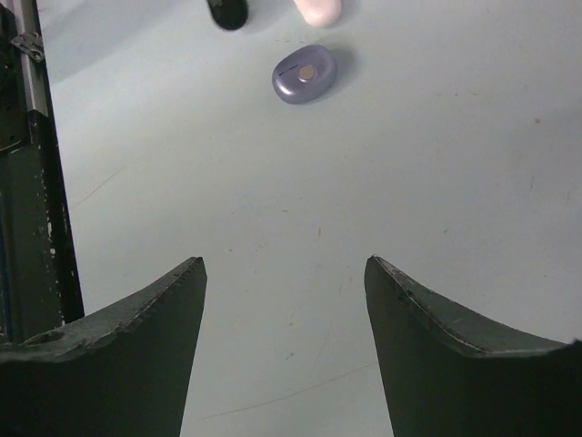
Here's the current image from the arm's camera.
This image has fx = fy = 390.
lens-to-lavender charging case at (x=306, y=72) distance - 362 millimeters
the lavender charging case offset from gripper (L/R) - 19 millimeters right
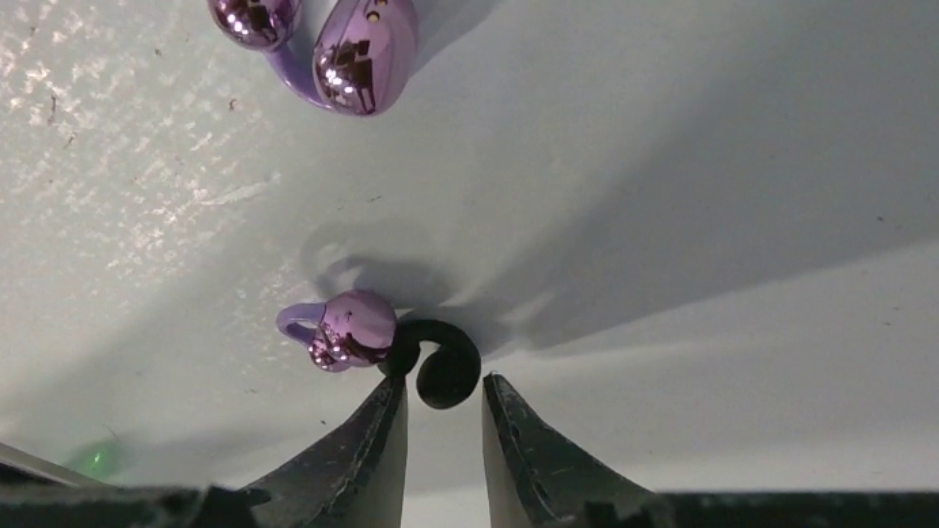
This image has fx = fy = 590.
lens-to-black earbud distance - 147 millimeters
